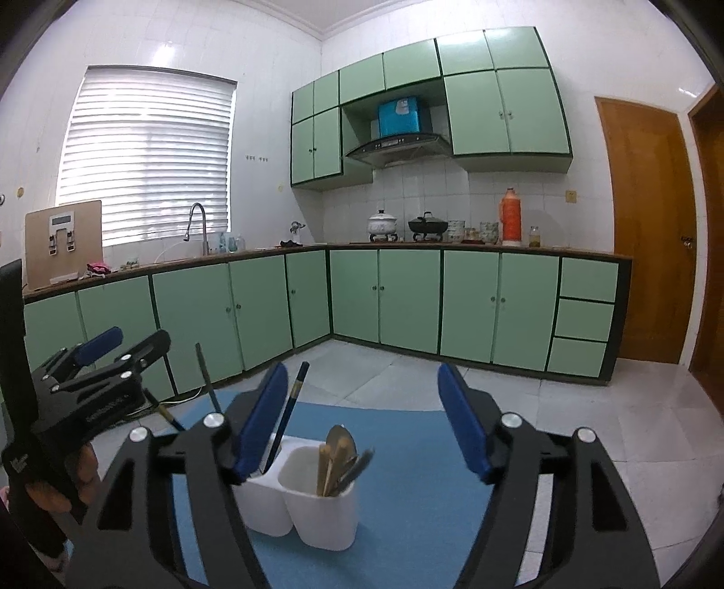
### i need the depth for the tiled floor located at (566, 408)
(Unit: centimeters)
108 cm

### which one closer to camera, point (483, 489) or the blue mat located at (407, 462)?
point (483, 489)

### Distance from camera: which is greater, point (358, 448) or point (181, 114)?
point (181, 114)

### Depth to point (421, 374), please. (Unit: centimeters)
167 cm

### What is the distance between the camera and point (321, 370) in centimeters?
177 cm

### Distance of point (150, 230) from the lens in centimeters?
146 cm

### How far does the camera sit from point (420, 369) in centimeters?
172 cm

